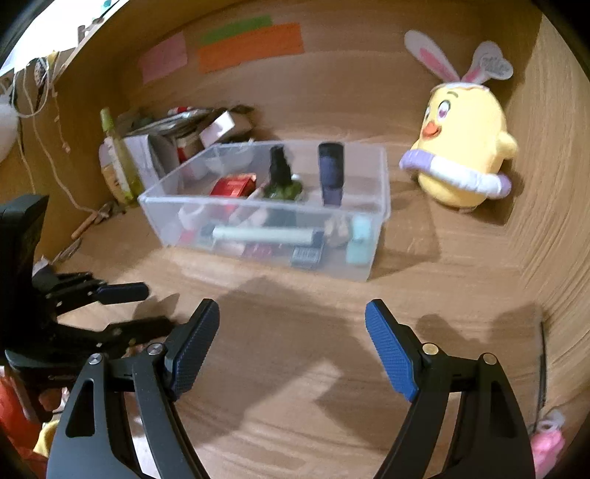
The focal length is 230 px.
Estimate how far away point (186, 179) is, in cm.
28.3
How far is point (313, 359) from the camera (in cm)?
14.9
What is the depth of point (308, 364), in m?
0.146
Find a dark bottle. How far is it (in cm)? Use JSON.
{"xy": [330, 153], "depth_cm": 20.0}
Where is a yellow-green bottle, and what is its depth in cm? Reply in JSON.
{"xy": [129, 182], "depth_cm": 35.6}
